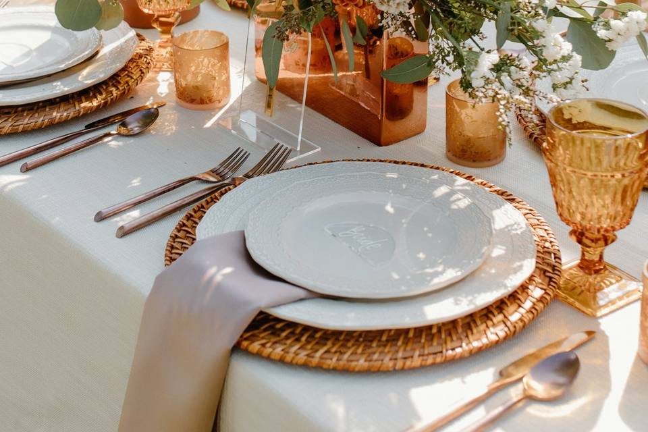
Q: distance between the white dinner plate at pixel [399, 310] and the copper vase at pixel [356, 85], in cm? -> Estimated: 36.2cm.
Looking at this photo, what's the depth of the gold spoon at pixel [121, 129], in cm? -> Estimated at 121.1cm.
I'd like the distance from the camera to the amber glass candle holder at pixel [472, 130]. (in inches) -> Around 44.7in.
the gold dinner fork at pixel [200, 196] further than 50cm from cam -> yes
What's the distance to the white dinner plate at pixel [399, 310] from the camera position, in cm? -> Close to 89.7cm.
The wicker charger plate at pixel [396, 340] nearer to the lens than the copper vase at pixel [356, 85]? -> yes
